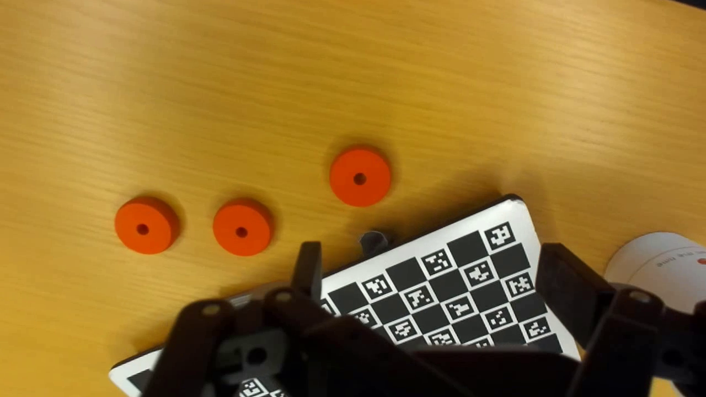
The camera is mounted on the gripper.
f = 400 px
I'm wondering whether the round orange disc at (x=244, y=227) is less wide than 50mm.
Yes.
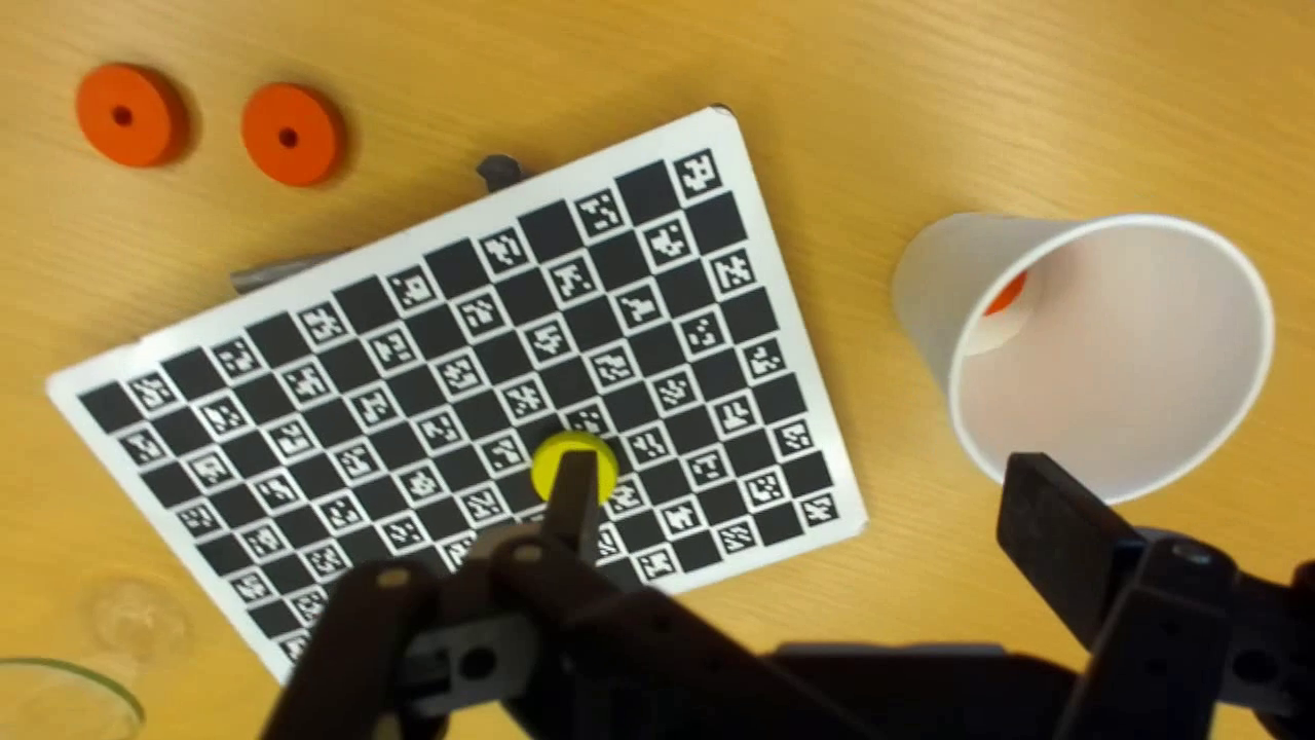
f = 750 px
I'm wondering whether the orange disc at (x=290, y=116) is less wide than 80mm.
Yes.
